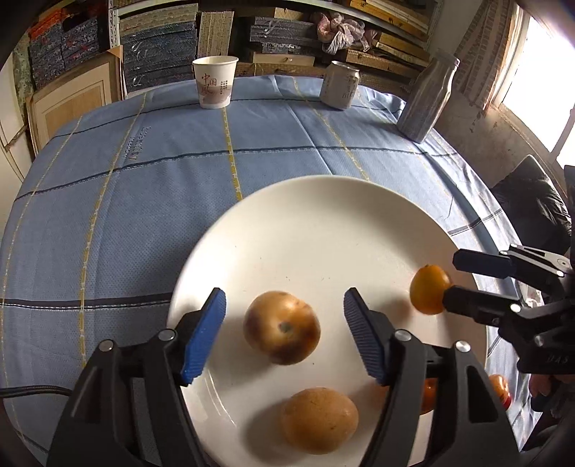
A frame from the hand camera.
Estimate depth: the spot at (262, 151).
255 mm
distance camera the spot at (391, 87)
1117 mm
How far off is the spot at (246, 165) from whoever took this picture?
236 mm
Determine whether the spot at (419, 154) is positioned at a distance of less than 520 mm from the camera. Reply YES or NO.
YES
What's the distance between the spot at (391, 87) and the spot at (419, 154)?
1251 mm
